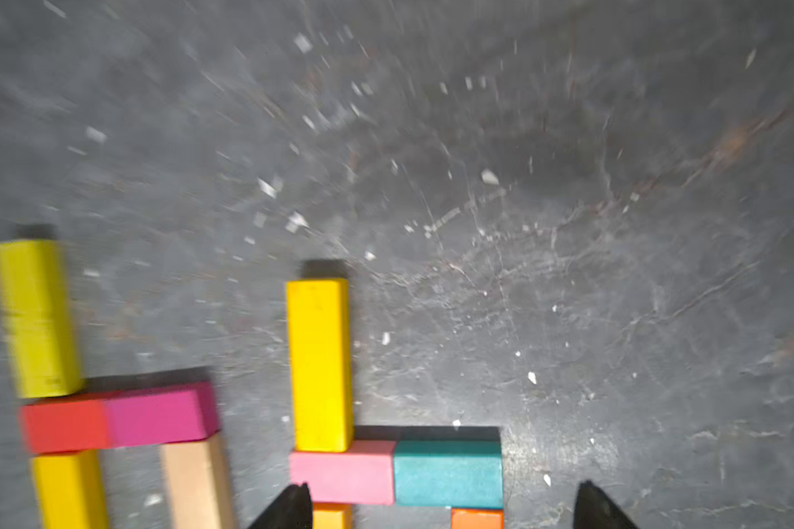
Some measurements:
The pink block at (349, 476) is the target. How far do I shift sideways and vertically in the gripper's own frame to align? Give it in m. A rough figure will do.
Left: 0.06 m; down: 0.09 m.
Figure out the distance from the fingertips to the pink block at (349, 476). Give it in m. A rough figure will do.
0.13 m.
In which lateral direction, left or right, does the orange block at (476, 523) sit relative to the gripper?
Right.
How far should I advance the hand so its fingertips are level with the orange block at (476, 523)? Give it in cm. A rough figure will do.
7 cm.
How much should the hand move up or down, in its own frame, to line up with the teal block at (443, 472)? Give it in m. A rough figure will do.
Down: 0.08 m.
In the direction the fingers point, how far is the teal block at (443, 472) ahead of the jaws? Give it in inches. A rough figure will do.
3 in.
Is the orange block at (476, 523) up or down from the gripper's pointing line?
Down.
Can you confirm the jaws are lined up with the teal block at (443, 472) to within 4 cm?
No.
